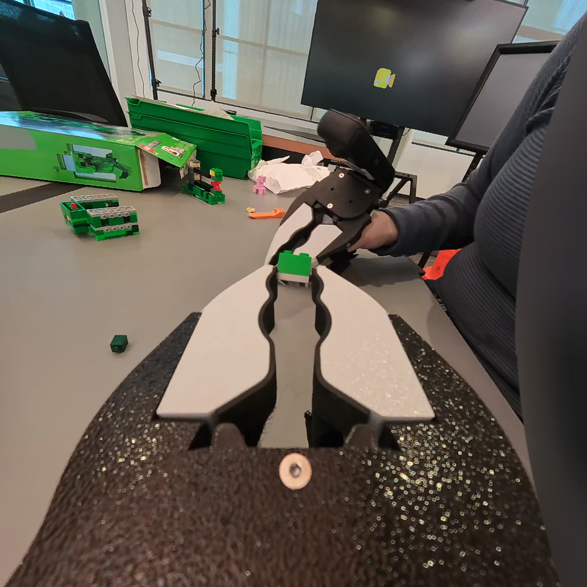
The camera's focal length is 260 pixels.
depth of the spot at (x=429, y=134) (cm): 376.1
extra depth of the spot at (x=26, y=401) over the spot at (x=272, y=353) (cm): 7.7
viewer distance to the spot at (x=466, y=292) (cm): 29.8
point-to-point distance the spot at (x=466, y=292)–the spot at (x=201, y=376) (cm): 31.5
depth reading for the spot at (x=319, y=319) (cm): 10.2
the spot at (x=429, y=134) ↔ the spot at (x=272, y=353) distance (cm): 476.3
